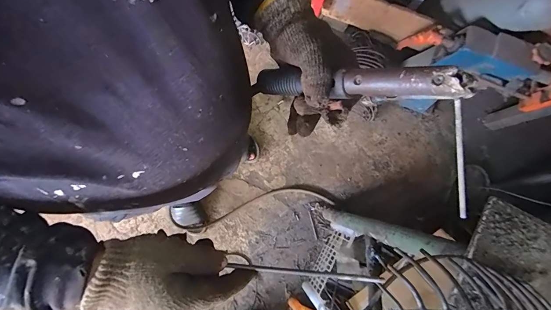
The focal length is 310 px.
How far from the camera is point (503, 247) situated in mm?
393

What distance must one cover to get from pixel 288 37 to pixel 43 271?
30.8 cm

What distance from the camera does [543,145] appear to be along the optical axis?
119.1 cm

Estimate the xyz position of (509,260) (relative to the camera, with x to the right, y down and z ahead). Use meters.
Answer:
(0.283, 0.127, 0.395)

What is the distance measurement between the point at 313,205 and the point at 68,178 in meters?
1.10

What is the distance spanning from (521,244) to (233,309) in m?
1.03

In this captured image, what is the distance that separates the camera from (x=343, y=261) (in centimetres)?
110.6

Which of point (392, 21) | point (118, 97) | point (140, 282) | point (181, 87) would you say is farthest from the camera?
point (392, 21)

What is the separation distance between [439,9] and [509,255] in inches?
42.71

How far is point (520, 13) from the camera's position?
91.2 cm

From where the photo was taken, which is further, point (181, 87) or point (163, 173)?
point (163, 173)

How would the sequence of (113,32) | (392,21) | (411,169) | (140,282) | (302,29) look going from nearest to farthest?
(113,32)
(140,282)
(302,29)
(392,21)
(411,169)

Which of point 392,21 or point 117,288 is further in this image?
point 392,21

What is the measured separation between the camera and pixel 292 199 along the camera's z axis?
1.27m

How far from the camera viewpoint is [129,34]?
0.611 feet

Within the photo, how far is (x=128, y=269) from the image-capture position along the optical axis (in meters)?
0.27

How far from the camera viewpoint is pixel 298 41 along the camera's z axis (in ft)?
1.03

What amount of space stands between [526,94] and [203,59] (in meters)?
1.22

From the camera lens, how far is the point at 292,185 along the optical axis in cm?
127.3

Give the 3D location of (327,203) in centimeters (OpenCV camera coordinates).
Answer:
(20.7, 19.4, 126.3)

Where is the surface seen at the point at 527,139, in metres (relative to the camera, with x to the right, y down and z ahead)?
(0.960, -0.060, 1.232)

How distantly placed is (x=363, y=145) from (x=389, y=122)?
0.505 feet

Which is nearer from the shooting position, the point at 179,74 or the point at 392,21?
the point at 179,74
